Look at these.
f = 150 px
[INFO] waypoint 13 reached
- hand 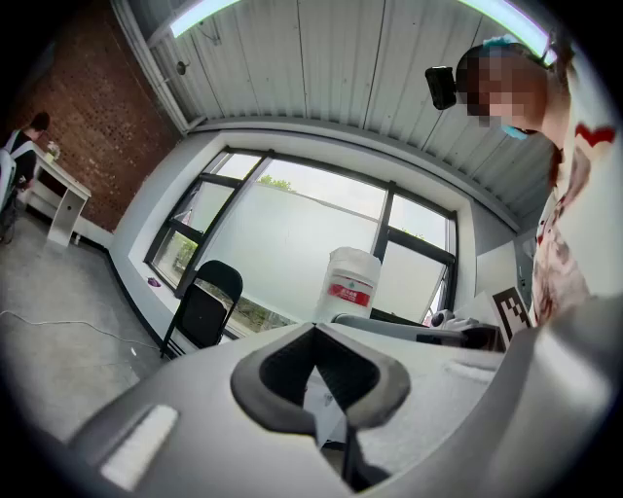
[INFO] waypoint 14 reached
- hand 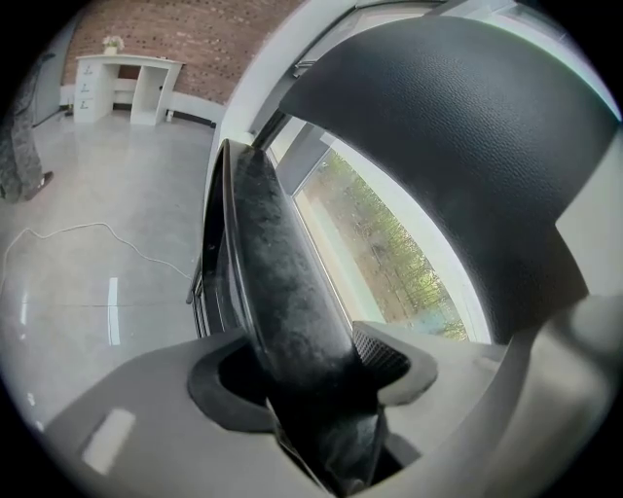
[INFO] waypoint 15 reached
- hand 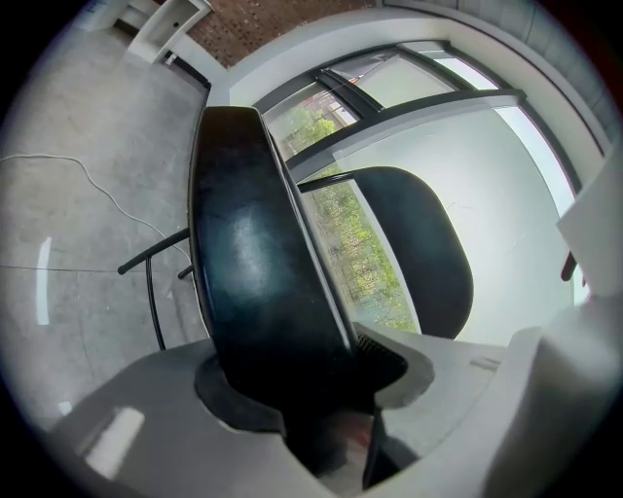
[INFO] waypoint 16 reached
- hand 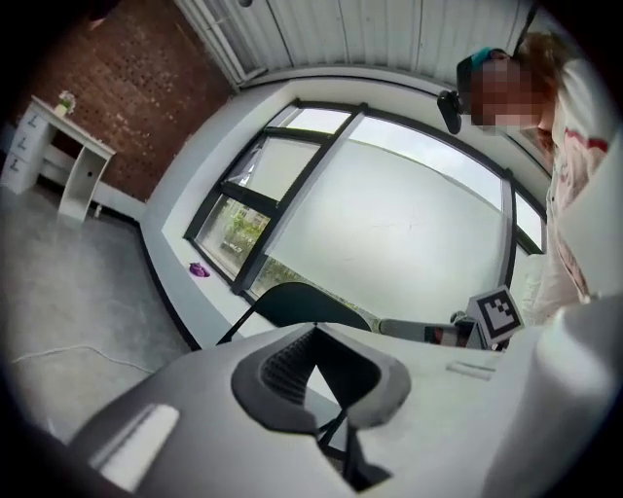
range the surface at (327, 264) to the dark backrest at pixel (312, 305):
0.47 metres.
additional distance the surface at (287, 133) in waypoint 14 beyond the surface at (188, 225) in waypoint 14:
0.25 metres.
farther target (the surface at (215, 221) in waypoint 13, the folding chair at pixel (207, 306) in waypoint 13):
The surface at (215, 221) in waypoint 13.
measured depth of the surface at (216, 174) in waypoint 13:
1.67 metres.
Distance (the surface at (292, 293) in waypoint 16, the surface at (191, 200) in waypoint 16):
1.38 metres.
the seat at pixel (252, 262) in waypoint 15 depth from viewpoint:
0.07 metres.
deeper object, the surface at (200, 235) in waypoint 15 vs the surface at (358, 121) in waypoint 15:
The surface at (358, 121) in waypoint 15.
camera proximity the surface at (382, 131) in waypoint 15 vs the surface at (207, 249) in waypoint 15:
The surface at (207, 249) in waypoint 15.
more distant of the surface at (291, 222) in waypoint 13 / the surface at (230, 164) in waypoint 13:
The surface at (230, 164) in waypoint 13.
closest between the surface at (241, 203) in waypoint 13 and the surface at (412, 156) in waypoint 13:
The surface at (412, 156) in waypoint 13.
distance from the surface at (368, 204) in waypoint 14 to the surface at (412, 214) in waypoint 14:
0.16 metres.
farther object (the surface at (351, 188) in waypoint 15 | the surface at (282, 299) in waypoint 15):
The surface at (351, 188) in waypoint 15.
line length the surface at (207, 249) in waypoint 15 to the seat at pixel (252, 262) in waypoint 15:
0.03 metres.
